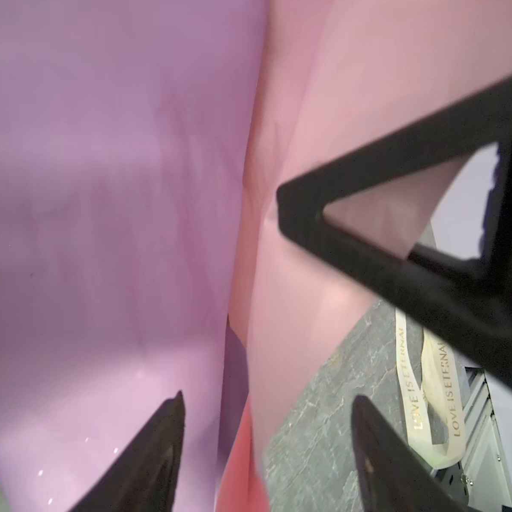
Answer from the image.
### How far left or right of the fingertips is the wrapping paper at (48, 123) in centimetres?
left 9.9 cm

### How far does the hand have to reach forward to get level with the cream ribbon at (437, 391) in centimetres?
20.2 cm

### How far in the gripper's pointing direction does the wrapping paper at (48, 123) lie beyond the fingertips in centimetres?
8.8 cm

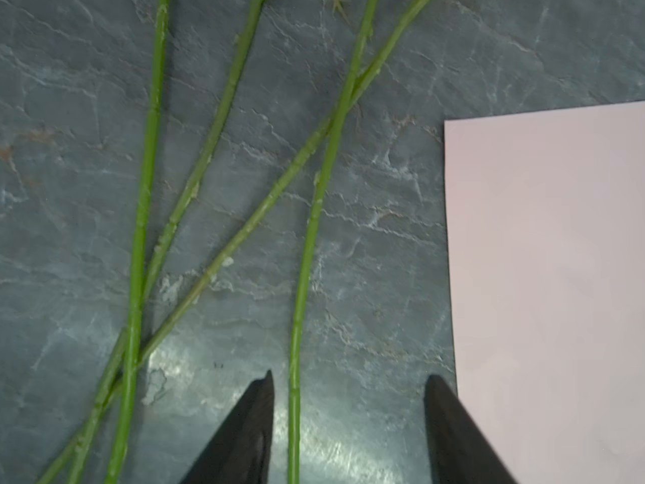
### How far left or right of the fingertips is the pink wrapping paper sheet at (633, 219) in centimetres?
right 19.0 cm

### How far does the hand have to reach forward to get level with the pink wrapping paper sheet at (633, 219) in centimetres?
12.8 cm

